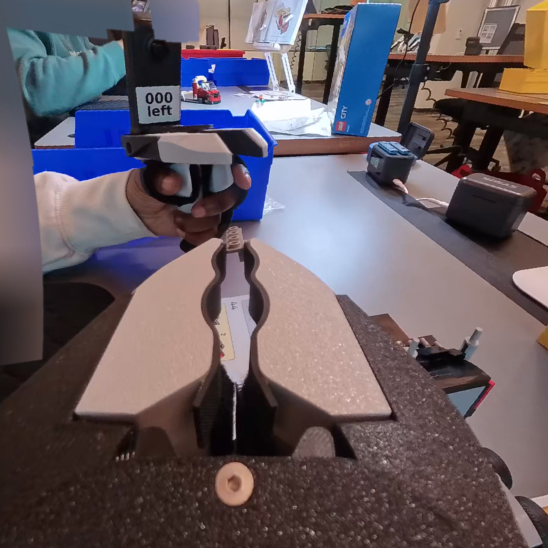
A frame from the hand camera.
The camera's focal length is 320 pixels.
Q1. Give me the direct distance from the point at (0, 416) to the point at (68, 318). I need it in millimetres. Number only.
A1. 211

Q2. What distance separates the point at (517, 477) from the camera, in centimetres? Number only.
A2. 20.2

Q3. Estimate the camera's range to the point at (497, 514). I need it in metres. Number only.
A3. 0.056

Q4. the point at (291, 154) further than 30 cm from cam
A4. yes

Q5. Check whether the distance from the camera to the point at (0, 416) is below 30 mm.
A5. no

